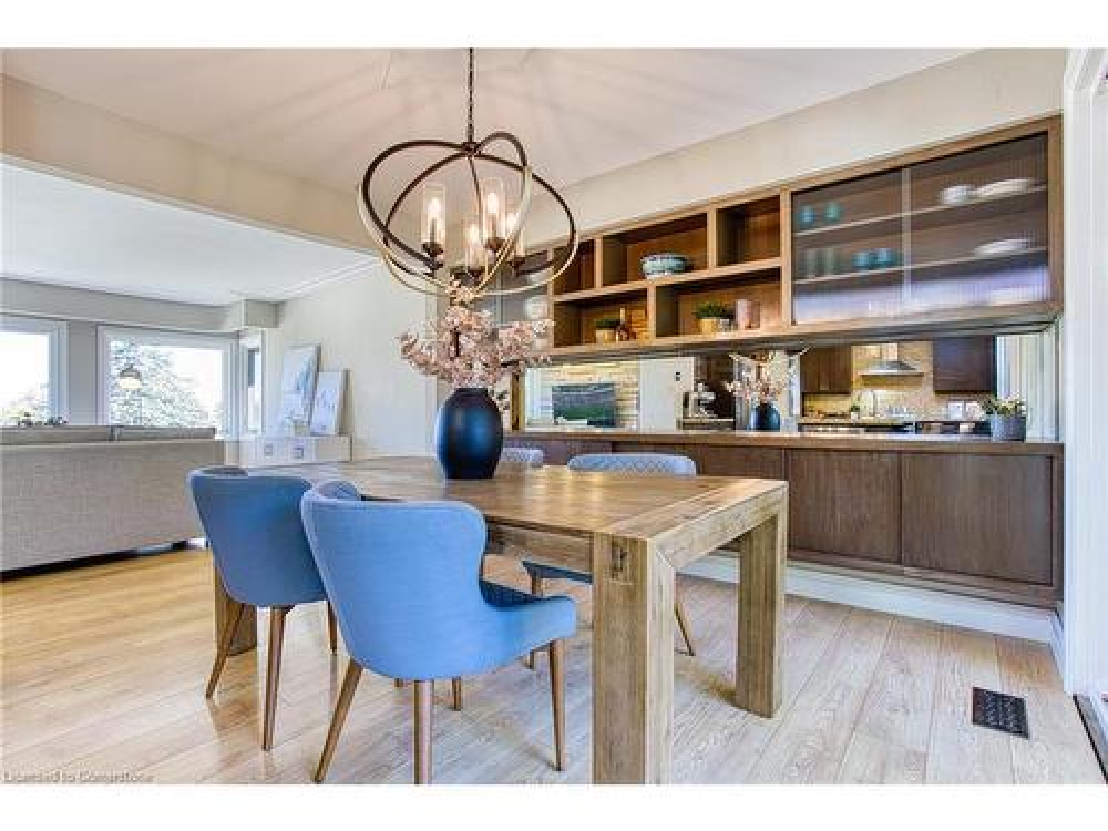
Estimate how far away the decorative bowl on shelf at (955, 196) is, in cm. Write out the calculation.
Edges: (939, 198), (974, 192)
True size ~ 16.9 cm
Apparent size = sqrt((974 - 939)**2 + (198 - 192)**2) = 36 px
Focal length ~ 550 px
Depth = focal length * true size / apparent size = 550 * 16.9 / 36 = 258.2 cm
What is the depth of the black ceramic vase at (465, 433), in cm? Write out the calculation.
Edges: (469, 387), (469, 480)
True size ~ 34.4 cm
Apparent size = 480 - 387 = 93 px
Depth = focal length * true size / apparent size = 550 * 34.4 / 93 = 203.4 cm
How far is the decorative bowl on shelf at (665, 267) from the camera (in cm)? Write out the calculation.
Edges: (640, 269), (689, 261)
True size ~ 32.0 cm
Apparent size = sqrt((689 - 640)**2 + (269 - 261)**2) = 50 px
Depth = focal length * true size / apparent size = 550 * 32.0 / 50 = 352.0 cm
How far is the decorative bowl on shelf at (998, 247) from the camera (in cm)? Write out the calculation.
Edges: (974, 250), (1030, 243)
True size ~ 25.6 cm
Apparent size = sqrt((1030 - 974)**2 + (250 - 243)**2) = 56 px
Depth = focal length * true size / apparent size = 550 * 25.6 / 56 = 251.4 cm
